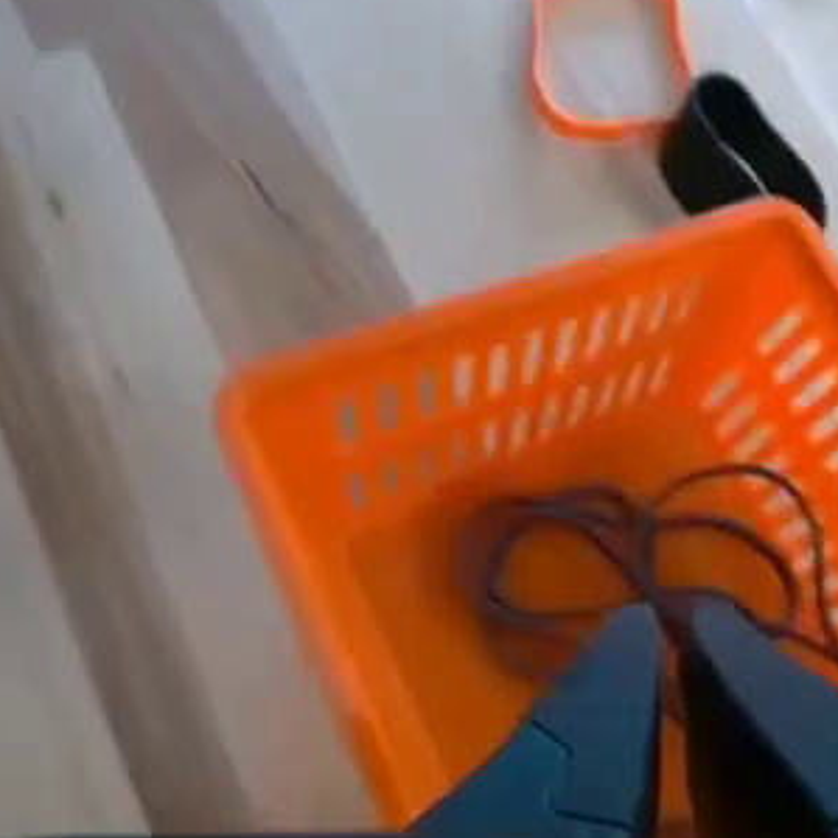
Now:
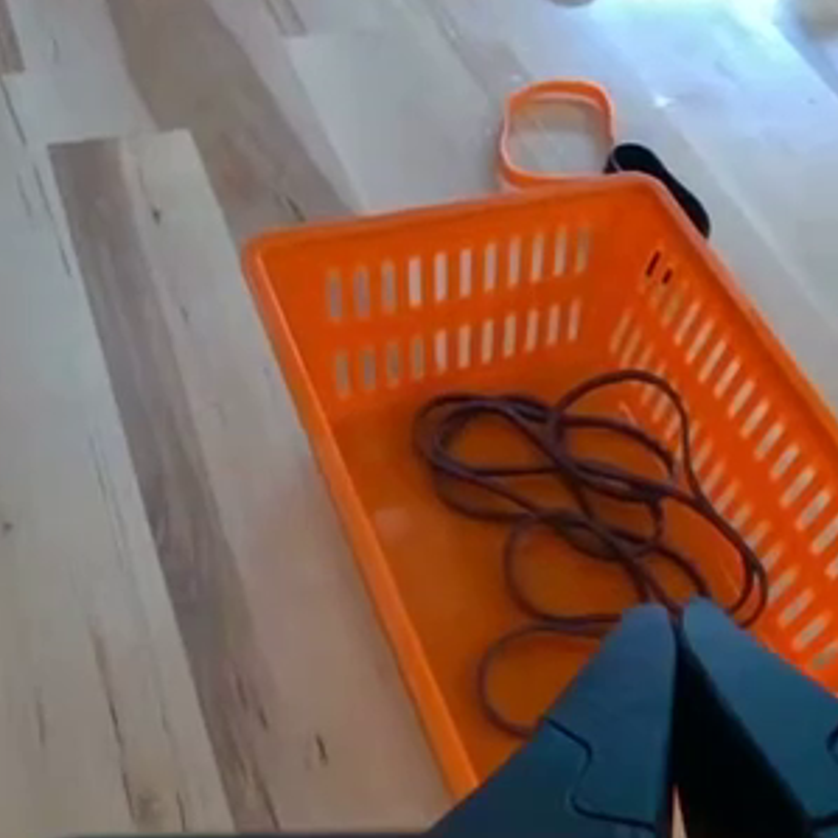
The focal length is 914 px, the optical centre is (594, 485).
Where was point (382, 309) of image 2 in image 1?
[414, 419]
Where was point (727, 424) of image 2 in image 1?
out of view
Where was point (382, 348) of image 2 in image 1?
[410, 457]
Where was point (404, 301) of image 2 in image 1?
[445, 403]
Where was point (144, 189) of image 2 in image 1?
[33, 158]
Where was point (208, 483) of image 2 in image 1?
[183, 654]
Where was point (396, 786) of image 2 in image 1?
out of view
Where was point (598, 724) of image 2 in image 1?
on the gripper
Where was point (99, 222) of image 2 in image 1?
out of view
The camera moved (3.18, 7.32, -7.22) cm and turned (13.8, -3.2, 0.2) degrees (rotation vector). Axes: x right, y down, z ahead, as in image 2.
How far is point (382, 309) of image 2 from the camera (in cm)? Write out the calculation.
Match in image 1: (414, 419)
Lens distortion: small
With the camera's turn undone = (414, 419) rotated by (-13.8, 3.2, -0.2) degrees = (465, 641)
Shift in y = 641 − 309 = 332 px
Pixels from centre = 641 − 485 = 156 px
Depth = (focal length × move down − pixels from centre × move ahead) ÷ shift = (914 × 7.32 − 156 × (-7.22)) ÷ 332 = (6690.48 − (-1126.32)) ÷ 332 = 7816.8 ÷ 332 = 23.5 cm
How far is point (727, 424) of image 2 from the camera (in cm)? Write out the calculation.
Match in image 1: out of view, so can't triangulate
Estimated depth ≈ 24.0 cm
